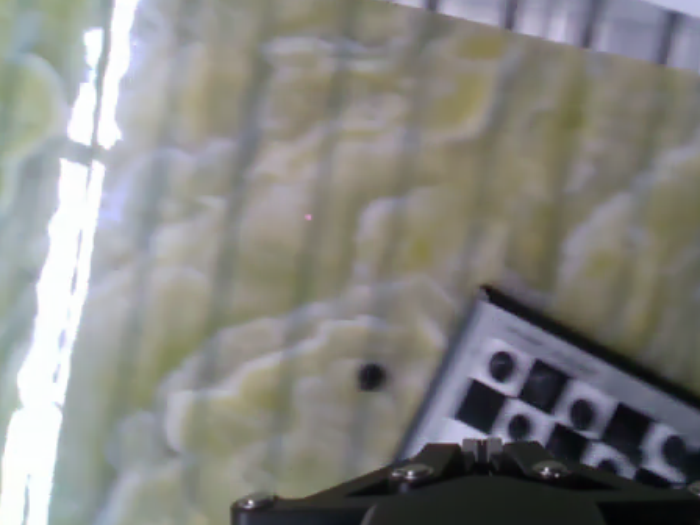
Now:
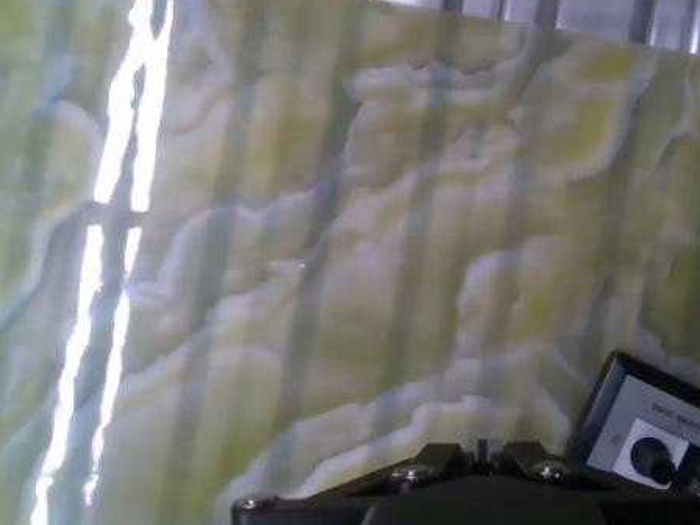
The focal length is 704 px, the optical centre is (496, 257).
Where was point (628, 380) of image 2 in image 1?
[491, 307]
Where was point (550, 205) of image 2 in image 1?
[434, 162]
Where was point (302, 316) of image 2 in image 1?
[226, 244]
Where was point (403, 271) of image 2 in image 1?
[311, 211]
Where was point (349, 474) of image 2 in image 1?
[263, 372]
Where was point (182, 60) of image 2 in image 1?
[129, 25]
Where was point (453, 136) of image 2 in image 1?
[354, 99]
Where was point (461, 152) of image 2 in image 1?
[360, 113]
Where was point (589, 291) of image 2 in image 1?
[463, 234]
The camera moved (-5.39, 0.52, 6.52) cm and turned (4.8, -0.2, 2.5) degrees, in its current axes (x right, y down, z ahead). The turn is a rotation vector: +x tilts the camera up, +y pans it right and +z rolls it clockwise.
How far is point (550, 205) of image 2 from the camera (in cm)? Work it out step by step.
Match in image 1: (434, 162)
Lens distortion: small
Corrected for the turn = (434, 162) rotated by (-4.8, 0.2, -2.5) degrees = (434, 224)
Shift in x = 434 - 550 = -116 px
Pixels from centre = 434 - 496 = -62 px
Depth = (focal length * move right - pixels from centre * move ahead) / shift = (704 * (-5.39) - (-62) * 6.52) / (-116) = (-3794.56 - (-404.24)) / (-116) = -3390.32 / (-116) = 29.2 cm
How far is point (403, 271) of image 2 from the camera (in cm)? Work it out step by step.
Match in image 1: (311, 211)
Lens distortion: small
Corrected for the turn = (311, 211) rotated by (-4.8, 0.2, -2.5) degrees = (313, 278)
Shift in x = 313 - 403 = -90 px
Pixels from centre = 313 - 496 = -183 px
Depth = (focal length * move right - pixels from centre * move ahead) / shift = (704 * (-5.39) - (-183) * 6.52) / (-90) = (-3794.56 - (-1193.16)) / (-90) = -2601.4 / (-90) = 28.9 cm
